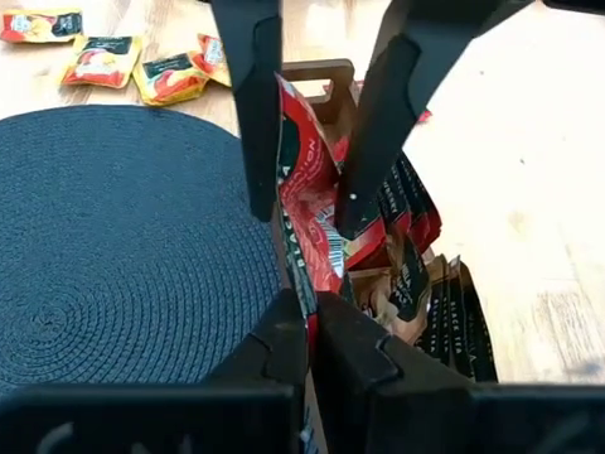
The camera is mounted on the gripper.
So how far away from us is pixel <236, 396> in this picture, in centimetres? Digits only.
Answer: 3.4
What margin of depth does pixel <146, 62> have over pixel <0, 221>, in centimetres? Digits only.
Answer: 10.1
Tell me the distance between pixel <429, 270> and pixel <232, 128>. Measure in centimetres. Digits only.
Answer: 21.2
Guess how far pixel <232, 128> is from the lens. Measure in centimetres. Digits only.
Answer: 33.4
Determine whether pixel <571, 329> is positioned at a distance of less than 10 cm from the camera. (yes/no)
Answer: No
dist pixel <0, 221> to pixel <146, 62>, in centimetres? Digits only.
Answer: 19.4
is the camera less than 50 cm away from pixel <429, 270>
(yes/no)
Answer: Yes
What's the range from the camera to pixel <589, 257>, in centimetres? Digits only.
Answer: 29.6
